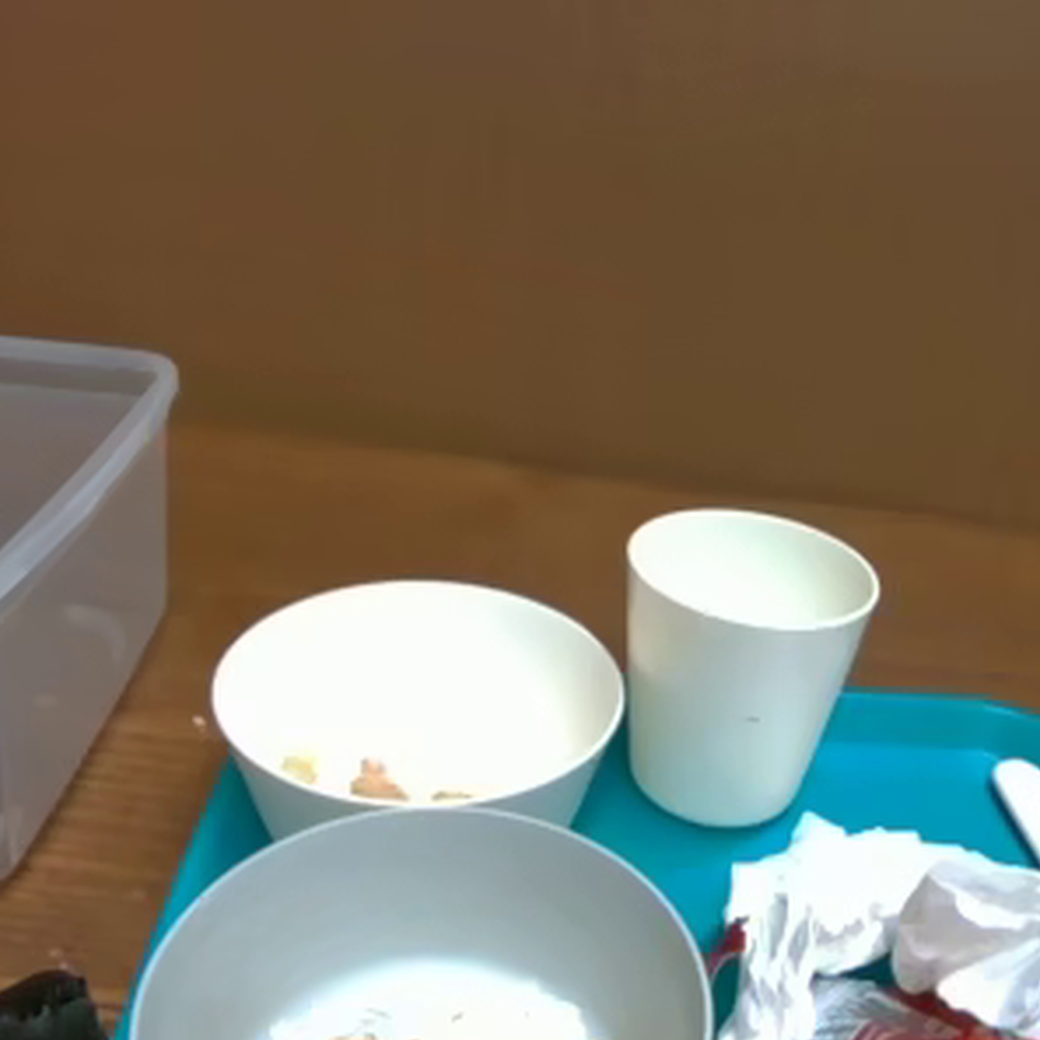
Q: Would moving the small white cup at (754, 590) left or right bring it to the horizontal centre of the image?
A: Left
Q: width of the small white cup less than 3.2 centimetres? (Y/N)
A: N
